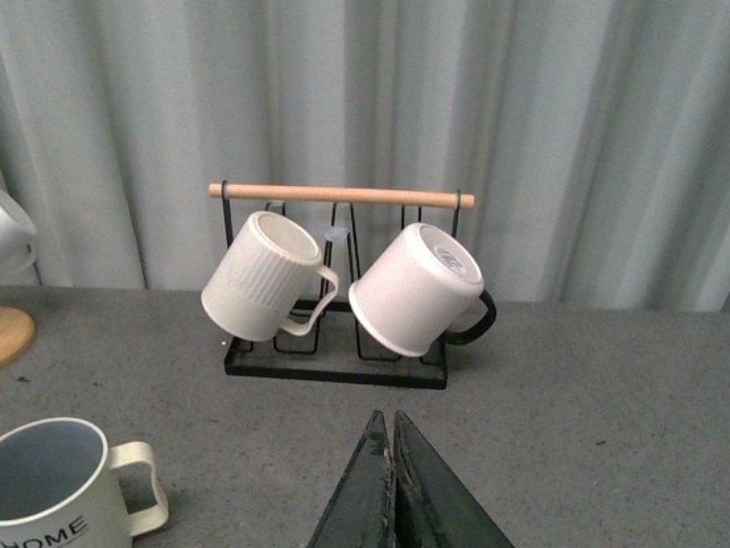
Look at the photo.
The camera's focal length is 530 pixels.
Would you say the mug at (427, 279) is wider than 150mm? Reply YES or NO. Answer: NO
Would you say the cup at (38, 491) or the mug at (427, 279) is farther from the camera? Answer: The mug, I'd say.
